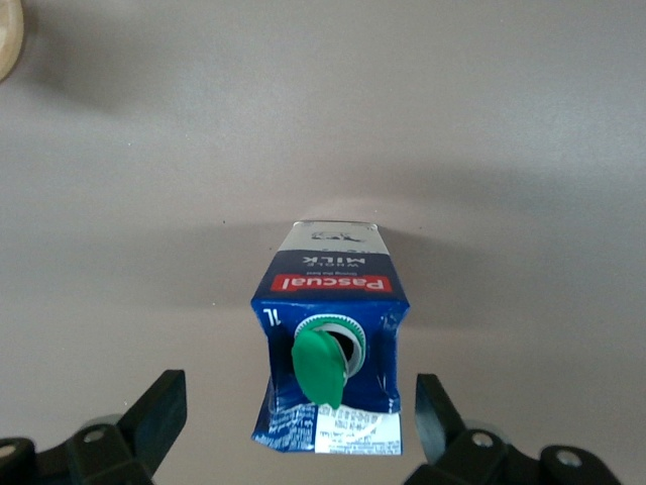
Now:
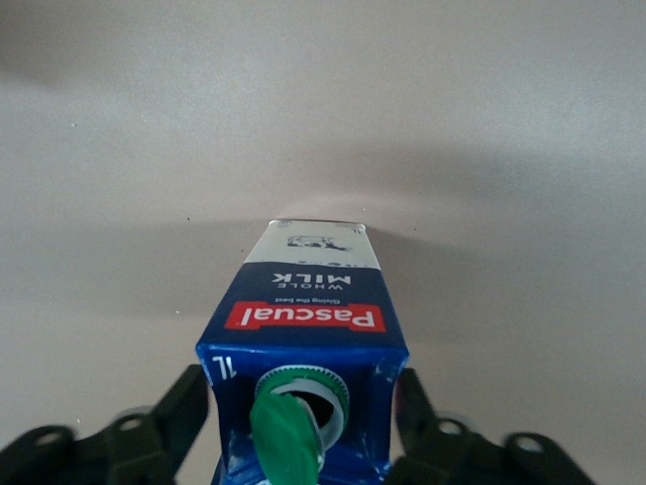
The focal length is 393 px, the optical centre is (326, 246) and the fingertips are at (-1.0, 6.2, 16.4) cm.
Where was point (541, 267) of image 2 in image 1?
[535, 259]
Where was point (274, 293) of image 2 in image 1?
[305, 269]
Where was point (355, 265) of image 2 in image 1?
[369, 251]
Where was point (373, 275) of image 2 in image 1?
[383, 257]
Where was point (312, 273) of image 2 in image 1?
[334, 256]
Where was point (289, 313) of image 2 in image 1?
[318, 281]
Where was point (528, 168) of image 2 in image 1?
[518, 171]
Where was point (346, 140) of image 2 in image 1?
[359, 152]
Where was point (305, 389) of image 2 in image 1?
[332, 330]
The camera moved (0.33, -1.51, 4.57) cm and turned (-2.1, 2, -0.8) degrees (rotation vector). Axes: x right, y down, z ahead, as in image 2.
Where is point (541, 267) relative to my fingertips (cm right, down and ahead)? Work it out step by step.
Match in image 1: (535, 259)
Lens distortion: small
Without the rotation = (535, 259) rotated by (2.1, -2, 0.8) degrees = (517, 247)
Shift in x = 517 − 541 = -24 px
Pixels from centre = 517 − 326 = 191 px
Depth = (focal length × move right − pixels from centre × move ahead) / shift = (393 × 0.33 − 191 × 4.57) / (-24) = (129.69 − 872.87) / (-24) = -743.18 / (-24) = 31.0 cm
Right of the camera ≈ 17.2 cm
Down from the camera ≈ 1.6 cm
Offset = (right, down, depth) − fingertips = (17.2, 1.6, 31.0) − (-1.0, 6.2, 16.4) = (18.2, -4.6, 14.6) cm
Between the fingers? no
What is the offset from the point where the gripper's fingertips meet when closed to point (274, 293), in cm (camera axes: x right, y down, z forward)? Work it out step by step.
Match in image 1: (305, 269)
Lens distortion: small
Without the rotation = (305, 269) rotated by (2.1, -2, 0.8) degrees = (291, 254)
Shift in y = 254 − 293 = -39 px
Pixels from centre = 254 − 246 = 8 px
Depth = (focal length × move down − pixels from centre × move ahead) / shift = (393 × (-1.51) − 8 × 4.57) / (-39) = (-593.43 − 36.56) / (-39) = -629.99 / (-39) = 16.2 cm
Right of the camera = (x − centre x) × depth / focal length = (274 − 326) × 16.2 / 393 = -2.1 cm
Down from the camera = (y − centre y) × depth / focal length = (293 − 246) × 16.2 / 393 = 1.9 cm
Offset = (right, down, depth) − fingertips = (-2.1, 1.9, 16.2) − (-1.0, 6.2, 16.4) = (-1.1, -4.3, -0.2) cm
Between the fingers? no
